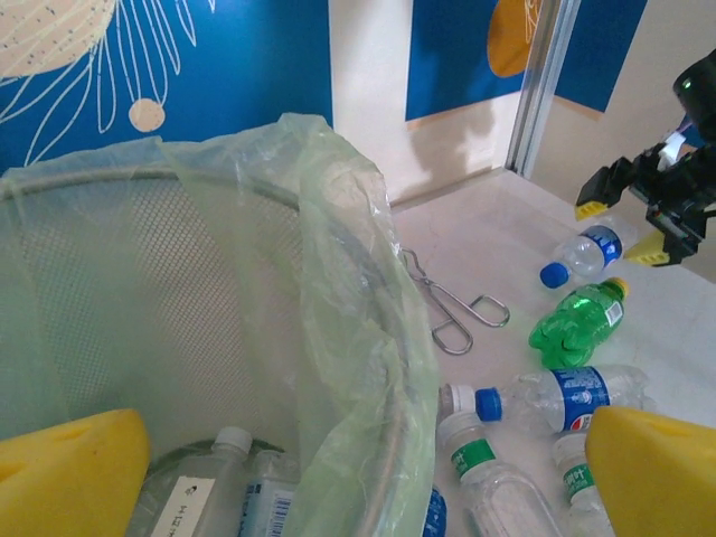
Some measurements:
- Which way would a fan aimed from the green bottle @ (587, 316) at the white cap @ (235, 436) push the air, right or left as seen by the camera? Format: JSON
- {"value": "left"}
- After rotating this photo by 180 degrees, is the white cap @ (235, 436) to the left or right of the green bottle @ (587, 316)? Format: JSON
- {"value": "right"}
